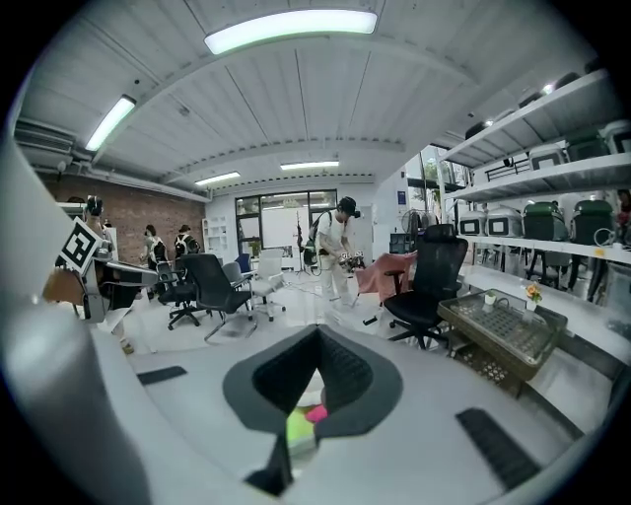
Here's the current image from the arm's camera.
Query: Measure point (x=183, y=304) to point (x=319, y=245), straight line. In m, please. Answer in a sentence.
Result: The real-world distance between point (x=183, y=304) and point (x=319, y=245) is approximately 2.14 metres.
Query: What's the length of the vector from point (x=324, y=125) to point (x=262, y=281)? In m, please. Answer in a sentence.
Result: The vector from point (x=324, y=125) to point (x=262, y=281) has a length of 2.73 metres.
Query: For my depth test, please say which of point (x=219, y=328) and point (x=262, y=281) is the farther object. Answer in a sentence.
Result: As for point (x=219, y=328) and point (x=262, y=281), the farther away is point (x=262, y=281).
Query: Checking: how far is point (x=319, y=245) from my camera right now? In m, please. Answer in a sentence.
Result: The range from the camera to point (x=319, y=245) is 1.77 metres.
